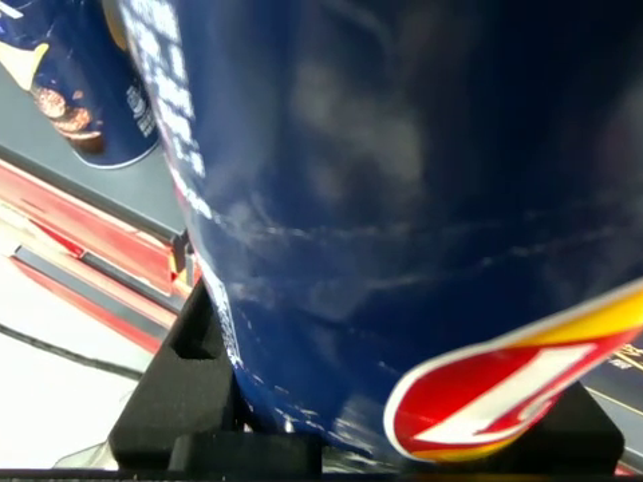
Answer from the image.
[request] What distance is point column 36, row 43 from the camera at (centimetres)? Answer in JSON.
[reply] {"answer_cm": 18.8}
[request] Where along the depth axis is point column 12, row 145, counting from the camera (centimetres)? Answer in JSON.
[reply] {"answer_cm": 33.4}
[request] For my depth test, please say which of point column 15, row 113 and point column 48, row 433 is the farther object. Answer in JSON.
[reply] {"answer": "point column 48, row 433"}
[request] Depth check: is point column 51, row 435 in front of point column 82, row 186 from the camera's point of view? Answer in JSON.
[reply] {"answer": false}
[request] Are the camera and point column 161, row 194 separated by more than 20 cm? Answer in JSON.
[reply] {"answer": true}
